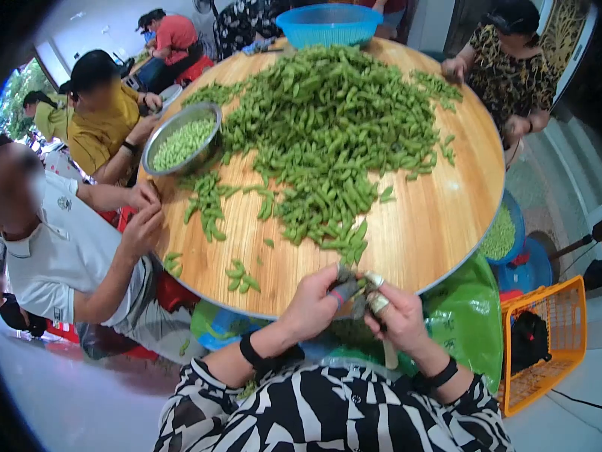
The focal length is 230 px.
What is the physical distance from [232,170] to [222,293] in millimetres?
282

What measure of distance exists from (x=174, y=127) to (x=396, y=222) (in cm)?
64.2

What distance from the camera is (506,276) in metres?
0.835

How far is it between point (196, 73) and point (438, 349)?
7.427 feet

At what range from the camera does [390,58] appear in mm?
639

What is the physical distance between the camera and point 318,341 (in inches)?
16.46

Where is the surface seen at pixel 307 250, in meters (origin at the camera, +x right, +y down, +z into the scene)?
(0.012, 0.044, 0.415)

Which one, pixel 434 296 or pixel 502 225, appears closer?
pixel 434 296

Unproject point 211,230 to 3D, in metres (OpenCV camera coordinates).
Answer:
(-0.187, 0.008, 0.454)

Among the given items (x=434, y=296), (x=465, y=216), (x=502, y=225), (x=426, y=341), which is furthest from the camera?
(x=502, y=225)

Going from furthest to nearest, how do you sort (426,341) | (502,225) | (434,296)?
(502,225), (434,296), (426,341)

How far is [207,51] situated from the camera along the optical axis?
158.3 cm

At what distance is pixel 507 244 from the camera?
2.195ft

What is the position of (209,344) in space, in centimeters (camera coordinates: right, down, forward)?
(-22.9, 28.1, 47.6)

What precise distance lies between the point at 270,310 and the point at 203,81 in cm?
90.2

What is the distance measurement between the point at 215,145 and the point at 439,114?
24.00 inches

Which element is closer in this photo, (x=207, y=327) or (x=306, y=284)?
(x=306, y=284)

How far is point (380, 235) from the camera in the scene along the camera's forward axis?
40.7 cm

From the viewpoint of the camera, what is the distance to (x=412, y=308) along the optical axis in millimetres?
265

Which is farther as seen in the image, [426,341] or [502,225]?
[502,225]

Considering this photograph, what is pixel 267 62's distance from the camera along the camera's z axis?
71.6 cm

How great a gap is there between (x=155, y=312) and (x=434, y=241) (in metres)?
0.840

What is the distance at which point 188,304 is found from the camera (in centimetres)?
83.1
